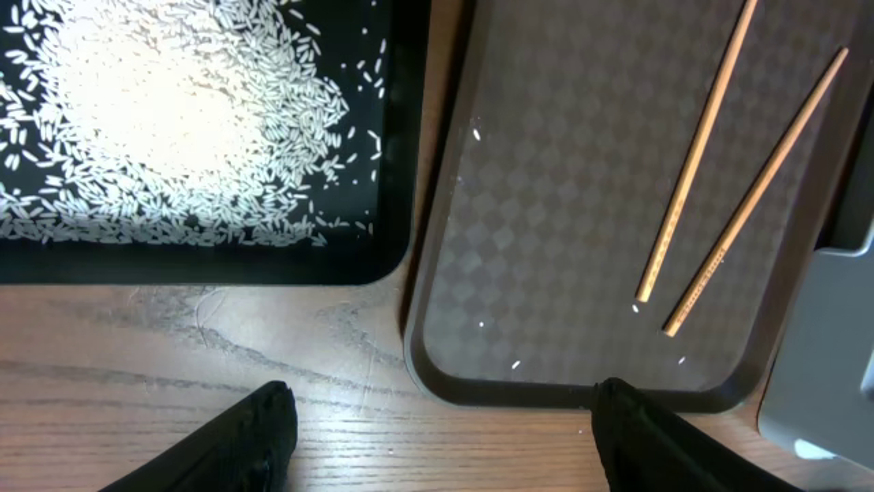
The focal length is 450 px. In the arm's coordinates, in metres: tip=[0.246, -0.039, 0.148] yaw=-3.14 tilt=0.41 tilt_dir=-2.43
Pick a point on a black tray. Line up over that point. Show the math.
Black tray: pixel (359, 258)
Spot straight below the gripper: (357, 268)
Offset right in the picture ≈ 0.004 m
Offset up in the picture ≈ 0.000 m
Picture right, in the arm's axes = (cos(yaw), sin(yaw)) = (cos(-3.14), sin(-3.14)) = (-1.000, -0.002)
Picture up, in the arm's axes = (-sin(yaw), cos(yaw)) = (0.002, -1.000)
Move = offset right * picture right + offset up * picture up = 0.004 * (-1.000, -0.002) + 0.000 * (0.002, -1.000) = (-0.004, 0.000) m
Target = tip + move = (0.246, -0.039) + (-0.004, 0.000) = (0.242, -0.039) m
Distance to move = sqrt((-0.004)^2 + 0.000^2) = 0.004 m
Lined up before the move (within 0.02 m)? 0.004 < 0.02, so yes
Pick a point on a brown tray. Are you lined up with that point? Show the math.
Brown tray: pixel (590, 73)
Spot straight below the gripper: (357, 268)
Offset right in the picture ≈ 0.139 m
Offset up in the picture ≈ 0.102 m
Picture right, in the arm's axes = (cos(yaw), sin(yaw)) = (cos(-3.14), sin(-3.14)) = (-1.000, -0.002)
Picture up, in the arm's axes = (-sin(yaw), cos(yaw)) = (0.002, -1.000)
Move = offset right * picture right + offset up * picture up = 0.139 * (-1.000, -0.002) + 0.102 * (0.002, -1.000) = (-0.139, -0.102) m
Target = tip + move = (0.246, -0.039) + (-0.139, -0.102) = (0.107, -0.141) m
Distance to move = sqrt((-0.139)^2 + (-0.102)^2) = 0.172 m
Lined up (within 0.02 m)? 0.172 >= 0.02, so no
